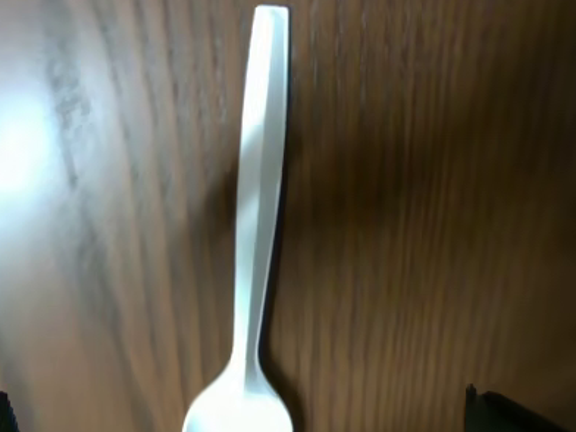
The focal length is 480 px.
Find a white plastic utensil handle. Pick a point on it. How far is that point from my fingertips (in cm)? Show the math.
Where the fingertips would meet: pixel (229, 418), depth ≈ 9.5 cm
White plastic utensil handle: pixel (268, 59), depth ≈ 11.8 cm
Forward = object depth - fingertip depth = 11.8 - 9.5 = 2.3 cm
Right of the fingertips ≈ 0.9 cm
Down from the fingertips ≈ -8.1 cm
Straight-line distance = √(forward² + right² + down²) = √(2.3² + 0.9² + (-8.1)²) = 8.5 cm
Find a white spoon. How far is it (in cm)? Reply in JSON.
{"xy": [238, 423], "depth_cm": 16.4}
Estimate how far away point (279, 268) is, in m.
0.14
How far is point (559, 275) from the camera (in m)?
0.14
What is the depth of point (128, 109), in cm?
12.6
